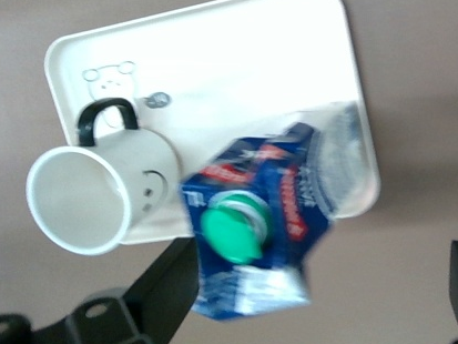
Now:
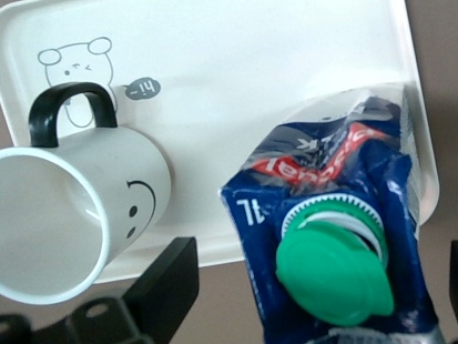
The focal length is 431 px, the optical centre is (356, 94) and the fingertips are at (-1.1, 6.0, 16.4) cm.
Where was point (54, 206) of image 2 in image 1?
[93, 186]
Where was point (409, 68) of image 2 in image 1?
[355, 89]
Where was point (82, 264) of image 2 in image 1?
[111, 228]
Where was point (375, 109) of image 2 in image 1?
[294, 132]
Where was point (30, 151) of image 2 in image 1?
[77, 149]
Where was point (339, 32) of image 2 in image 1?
[301, 61]
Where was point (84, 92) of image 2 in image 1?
[115, 105]
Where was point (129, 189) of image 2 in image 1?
[145, 176]
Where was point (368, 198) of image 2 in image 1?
[261, 195]
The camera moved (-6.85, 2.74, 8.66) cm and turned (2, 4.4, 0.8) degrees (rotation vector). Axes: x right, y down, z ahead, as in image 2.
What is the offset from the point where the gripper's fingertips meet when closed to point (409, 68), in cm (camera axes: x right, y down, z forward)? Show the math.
Match in image 1: (355, 89)
Lens distortion: small
Corrected for the turn = (355, 89) rotated by (-2, -4.4, -0.8) degrees = (322, 104)
Parallax in x = 322 - 409 = -87 px
Pixels from centre = 322 - 356 = -34 px
Depth = (focal length * move right - pixels from centre * move ahead) / parallax = (431 * (-6.85) - (-34) * 8.66) / (-87) = (-2952.35 - (-294.44)) / (-87) = -2657.91 / (-87) = 30.6 cm
Right of the camera = (x - centre x) * depth / focal length = (409 - 356) * 30.6 / 431 = 3.8 cm
Down from the camera = (y - centre y) * depth / focal length = (68 - 94) * 30.6 / 431 = -1.8 cm
From the fingertips = (right, down, depth) - fingertips = (3.8, -1.8, 30.6) - (-1.1, 6.0, 16.4) = (4.9, -7.8, 14.2) cm
Between the fingers? no
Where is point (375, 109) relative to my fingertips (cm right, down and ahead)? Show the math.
Match in image 1: (294, 132)
Lens distortion: small
Corrected for the turn = (294, 132) rotated by (-2, -4.4, -0.8) degrees = (260, 149)
Parallax in x = 260 - 375 = -115 px
Pixels from centre = 260 - 356 = -96 px
Depth = (focal length * move right - pixels from centre * move ahead) / parallax = (431 * (-6.85) - (-96) * 8.66) / (-115) = (-2952.35 - (-831.36)) / (-115) = -2120.99 / (-115) = 18.4 cm
Right of the camera = (x - centre x) * depth / focal length = (375 - 356) * 18.4 / 431 = 0.8 cm
Down from the camera = (y - centre y) * depth / focal length = (109 - 94) * 18.4 / 431 = 0.6 cm
From the fingertips = (right, down, depth) - fingertips = (0.8, 0.6, 18.4) - (-1.1, 6.0, 16.4) = (1.9, -5.4, 2.0) cm
Between the fingers? no
